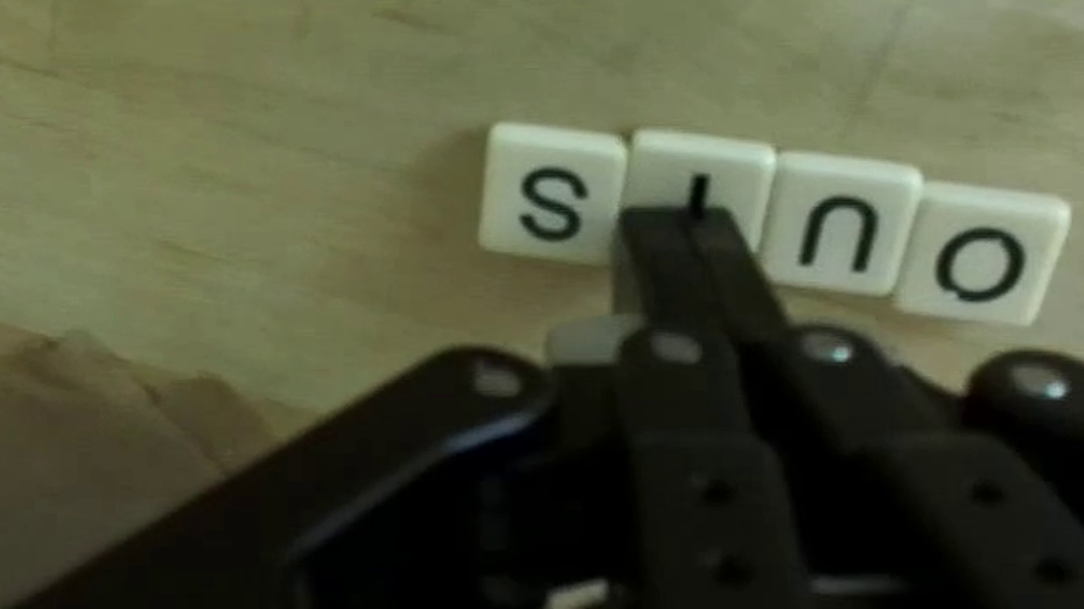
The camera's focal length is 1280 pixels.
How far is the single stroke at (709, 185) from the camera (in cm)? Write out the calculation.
Physical size: about 1.8 cm
Edges: (632, 169), (767, 197)
Size in pixels = sqrt((767 - 632)^2 + (197 - 169)^2) = 138 px
Distance from the camera = focal length * physical size / size in pixels = 1280 * 1.8 / 138 = 16.7 cm
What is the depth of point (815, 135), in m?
0.167
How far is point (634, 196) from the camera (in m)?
0.171
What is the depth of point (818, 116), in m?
0.166
